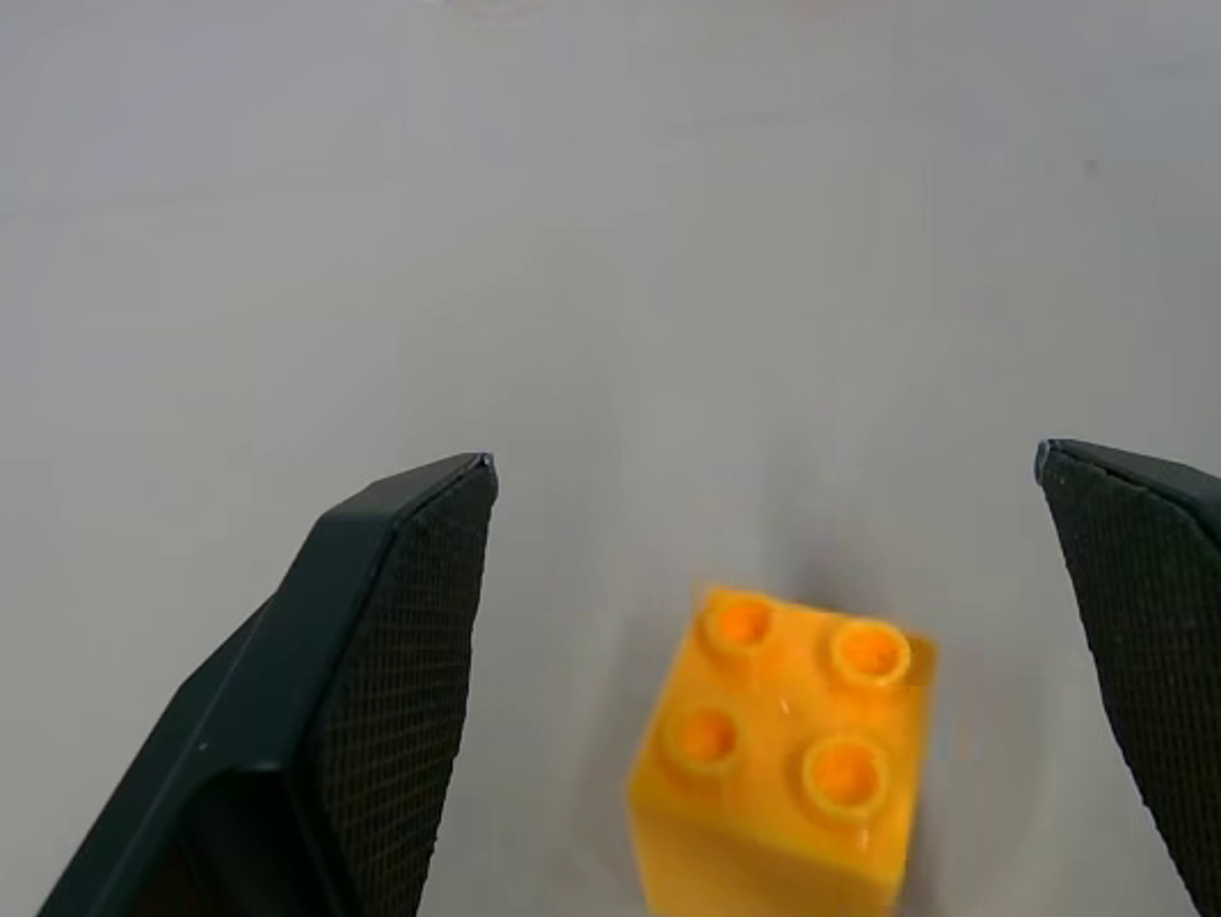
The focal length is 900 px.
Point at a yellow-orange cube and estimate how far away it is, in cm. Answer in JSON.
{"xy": [787, 808], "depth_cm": 11.3}
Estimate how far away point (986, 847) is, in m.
0.136
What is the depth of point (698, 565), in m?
0.178
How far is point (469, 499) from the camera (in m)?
0.095
